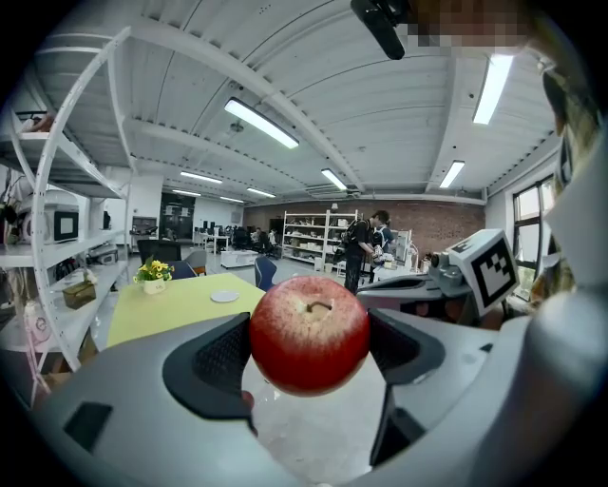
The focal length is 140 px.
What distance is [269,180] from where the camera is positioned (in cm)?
467.8

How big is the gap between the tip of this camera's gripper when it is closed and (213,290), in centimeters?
90.5

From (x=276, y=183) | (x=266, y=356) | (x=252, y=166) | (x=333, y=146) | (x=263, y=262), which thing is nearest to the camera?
(x=266, y=356)

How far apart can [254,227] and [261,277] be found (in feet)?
17.282

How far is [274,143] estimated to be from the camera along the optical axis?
2.511 meters

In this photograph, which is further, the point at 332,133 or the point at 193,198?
the point at 193,198

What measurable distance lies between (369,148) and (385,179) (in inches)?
61.19

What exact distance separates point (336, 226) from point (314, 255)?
4.347 feet

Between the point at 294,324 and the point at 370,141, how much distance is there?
2.965 meters

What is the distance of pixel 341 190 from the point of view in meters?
4.539

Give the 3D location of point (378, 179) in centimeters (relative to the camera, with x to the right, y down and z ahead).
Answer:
(203.3, -177.9, 359.6)

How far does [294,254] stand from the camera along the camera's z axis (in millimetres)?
5525

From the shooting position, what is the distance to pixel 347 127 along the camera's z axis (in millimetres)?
1881

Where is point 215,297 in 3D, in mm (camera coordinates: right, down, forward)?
(-493, 297, 676)

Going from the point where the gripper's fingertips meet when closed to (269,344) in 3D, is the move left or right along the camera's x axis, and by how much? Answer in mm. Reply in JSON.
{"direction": "left", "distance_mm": 26}

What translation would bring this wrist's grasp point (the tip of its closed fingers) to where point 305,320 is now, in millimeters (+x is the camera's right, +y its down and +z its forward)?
(-8, -16, -46)

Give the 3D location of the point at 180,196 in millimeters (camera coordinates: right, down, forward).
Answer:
(-5166, -1909, 4676)

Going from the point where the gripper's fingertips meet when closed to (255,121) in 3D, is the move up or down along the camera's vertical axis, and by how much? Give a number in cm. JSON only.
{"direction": "up", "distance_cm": 158.9}

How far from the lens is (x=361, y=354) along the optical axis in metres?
0.062

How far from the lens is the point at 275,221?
5.839 meters

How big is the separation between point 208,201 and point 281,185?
3259mm

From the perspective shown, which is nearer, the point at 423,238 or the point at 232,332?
the point at 232,332

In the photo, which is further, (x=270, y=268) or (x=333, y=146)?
(x=333, y=146)

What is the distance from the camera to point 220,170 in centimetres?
388.4

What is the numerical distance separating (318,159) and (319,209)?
2.388 metres

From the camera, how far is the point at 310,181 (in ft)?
14.790

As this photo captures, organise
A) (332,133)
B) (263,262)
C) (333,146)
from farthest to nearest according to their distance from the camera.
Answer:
(333,146) > (332,133) > (263,262)
